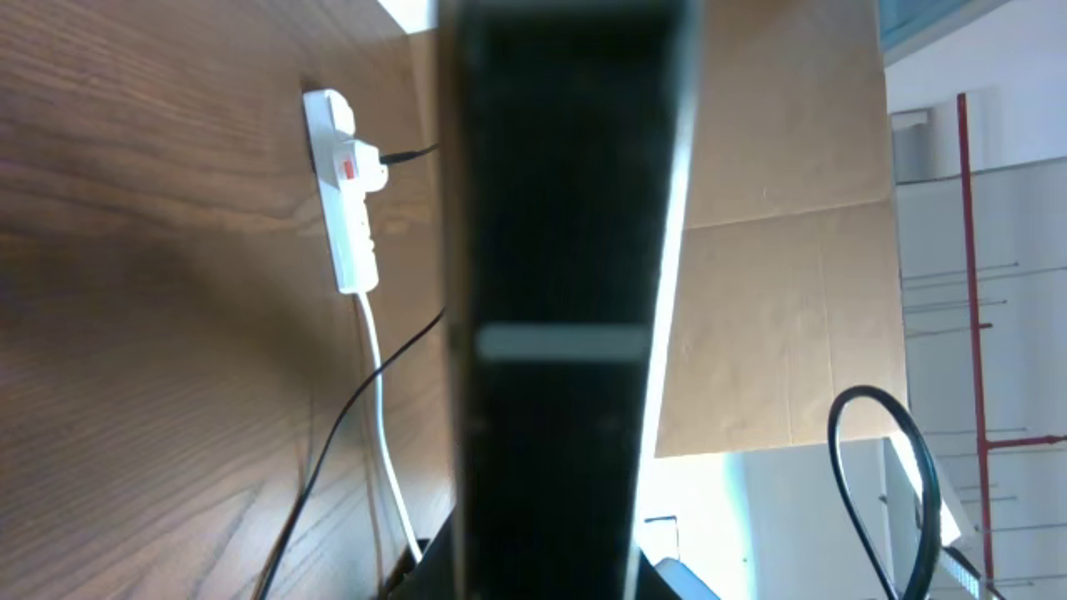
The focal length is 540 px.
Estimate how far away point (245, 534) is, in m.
0.370
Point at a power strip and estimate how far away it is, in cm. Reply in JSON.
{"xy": [350, 169], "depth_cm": 52.8}
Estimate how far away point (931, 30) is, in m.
2.028
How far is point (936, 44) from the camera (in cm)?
211.6
